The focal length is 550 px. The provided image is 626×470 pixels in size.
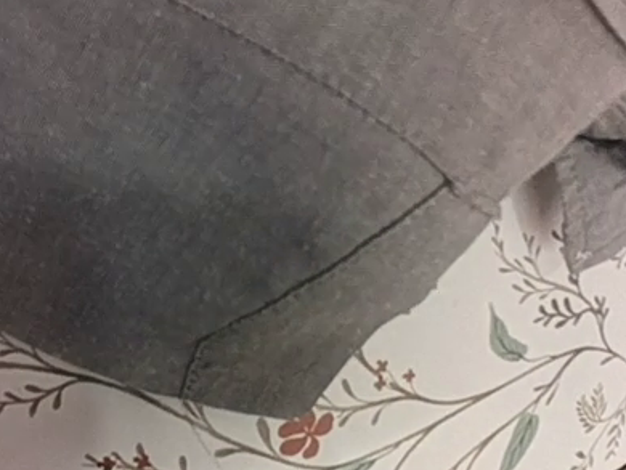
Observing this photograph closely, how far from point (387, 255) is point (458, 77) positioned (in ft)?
0.115

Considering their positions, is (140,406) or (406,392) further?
(406,392)

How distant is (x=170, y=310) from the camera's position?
0.103 metres

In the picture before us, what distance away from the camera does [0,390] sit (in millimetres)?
105

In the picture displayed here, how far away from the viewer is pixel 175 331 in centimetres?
10.6

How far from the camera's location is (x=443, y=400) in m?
0.163

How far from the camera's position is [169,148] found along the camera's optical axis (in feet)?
0.276

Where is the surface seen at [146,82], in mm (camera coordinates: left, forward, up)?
(25, 78, 23)

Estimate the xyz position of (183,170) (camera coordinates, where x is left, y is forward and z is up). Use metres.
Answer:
(0.021, 0.087, 0.011)

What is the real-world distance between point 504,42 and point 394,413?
111 millimetres

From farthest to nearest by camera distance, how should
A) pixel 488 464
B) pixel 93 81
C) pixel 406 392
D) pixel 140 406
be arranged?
pixel 488 464 > pixel 406 392 > pixel 140 406 > pixel 93 81

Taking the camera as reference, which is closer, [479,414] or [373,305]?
[373,305]

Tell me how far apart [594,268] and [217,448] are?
155 millimetres

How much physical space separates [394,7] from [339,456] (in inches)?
4.74

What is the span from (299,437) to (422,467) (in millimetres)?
49

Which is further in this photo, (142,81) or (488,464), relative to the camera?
(488,464)

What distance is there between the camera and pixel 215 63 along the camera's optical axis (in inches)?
3.03

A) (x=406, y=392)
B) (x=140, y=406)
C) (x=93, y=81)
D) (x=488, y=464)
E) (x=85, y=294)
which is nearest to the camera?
(x=93, y=81)

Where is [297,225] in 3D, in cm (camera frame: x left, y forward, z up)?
(0.3, 9.4, 0.2)

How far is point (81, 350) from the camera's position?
0.108 metres

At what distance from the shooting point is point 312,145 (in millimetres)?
86

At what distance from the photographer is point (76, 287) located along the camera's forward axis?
0.324ft

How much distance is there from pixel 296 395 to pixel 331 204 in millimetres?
55
